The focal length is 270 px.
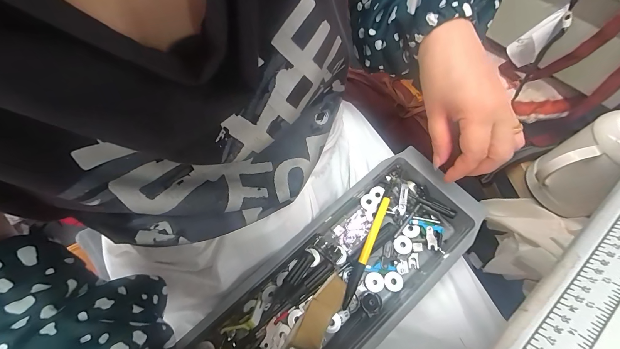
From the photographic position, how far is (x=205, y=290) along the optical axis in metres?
0.283

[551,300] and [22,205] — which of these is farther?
[551,300]

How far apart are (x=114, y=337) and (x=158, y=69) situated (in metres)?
0.167

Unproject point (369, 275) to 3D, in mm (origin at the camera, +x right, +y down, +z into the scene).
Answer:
(67, 114, 305)

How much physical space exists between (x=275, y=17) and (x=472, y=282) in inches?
13.06

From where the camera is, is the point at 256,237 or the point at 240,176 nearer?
the point at 240,176

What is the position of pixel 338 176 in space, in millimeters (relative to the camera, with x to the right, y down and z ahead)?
(34, 2, 326)

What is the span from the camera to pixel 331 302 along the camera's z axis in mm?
294

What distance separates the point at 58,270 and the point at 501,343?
33.2cm

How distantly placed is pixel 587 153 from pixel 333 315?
18.49 inches

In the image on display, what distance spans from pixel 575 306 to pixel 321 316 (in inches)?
8.23

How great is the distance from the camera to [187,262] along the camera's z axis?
0.280 metres

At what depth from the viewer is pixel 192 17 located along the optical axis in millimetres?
160

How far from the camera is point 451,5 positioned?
0.238 m

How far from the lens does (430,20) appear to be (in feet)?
0.799

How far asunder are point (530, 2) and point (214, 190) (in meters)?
0.623

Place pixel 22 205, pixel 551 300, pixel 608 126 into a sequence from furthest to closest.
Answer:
pixel 608 126, pixel 551 300, pixel 22 205

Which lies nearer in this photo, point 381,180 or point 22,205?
point 22,205

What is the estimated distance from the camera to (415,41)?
0.844ft

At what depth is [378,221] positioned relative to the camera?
0.315 metres

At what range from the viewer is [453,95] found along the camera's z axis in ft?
0.763

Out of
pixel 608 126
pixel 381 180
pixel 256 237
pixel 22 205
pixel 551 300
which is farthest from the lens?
pixel 608 126

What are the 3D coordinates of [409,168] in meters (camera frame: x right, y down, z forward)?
(0.120, -0.008, 0.325)
